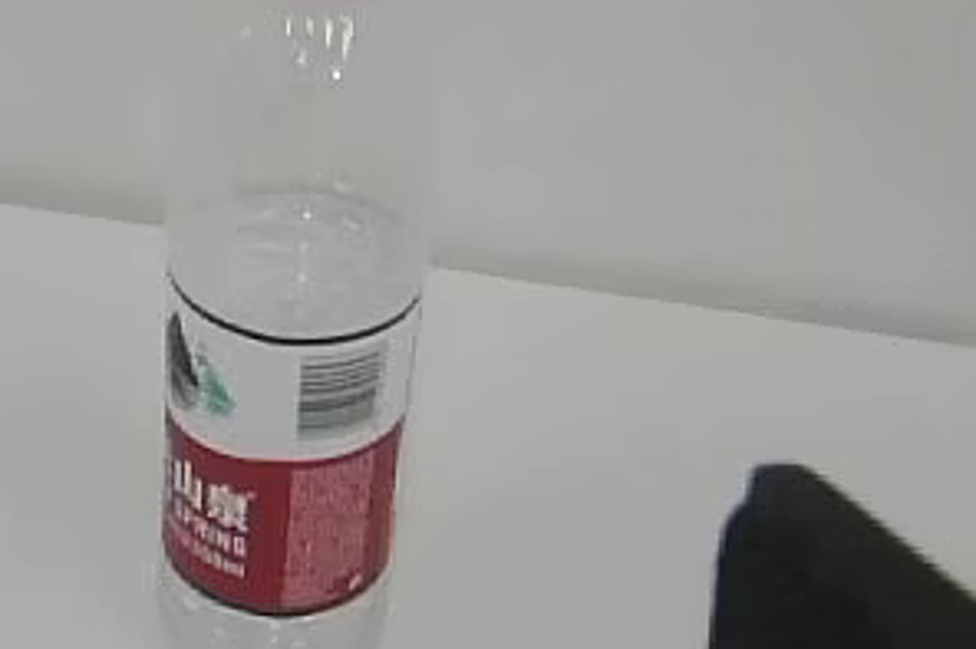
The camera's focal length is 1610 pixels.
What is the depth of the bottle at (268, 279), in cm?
36.6
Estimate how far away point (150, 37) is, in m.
0.594
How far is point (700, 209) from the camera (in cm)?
59.1
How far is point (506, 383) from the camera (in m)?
0.550
